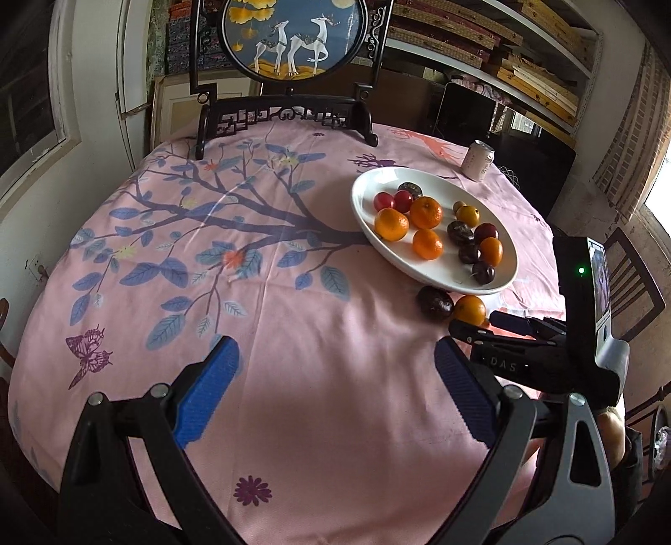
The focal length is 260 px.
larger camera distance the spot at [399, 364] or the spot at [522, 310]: spot at [522, 310]
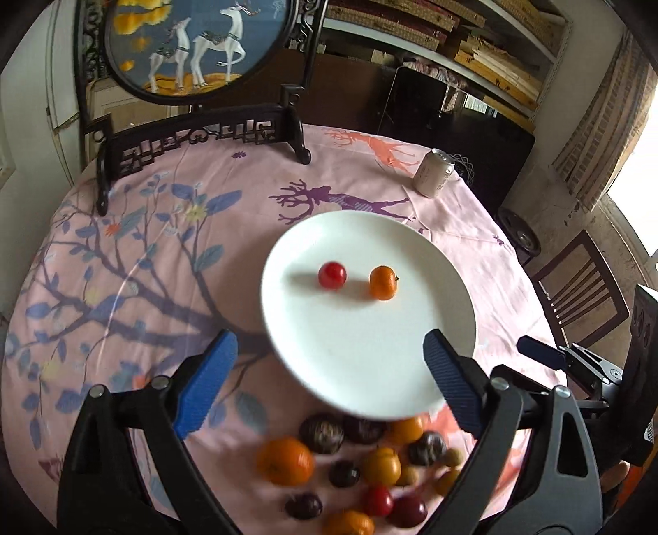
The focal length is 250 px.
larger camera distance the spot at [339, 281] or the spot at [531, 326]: spot at [531, 326]
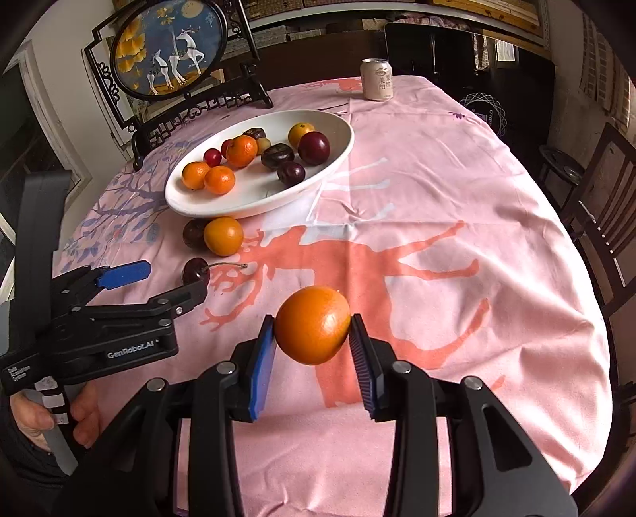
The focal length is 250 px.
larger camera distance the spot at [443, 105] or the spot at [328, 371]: spot at [443, 105]
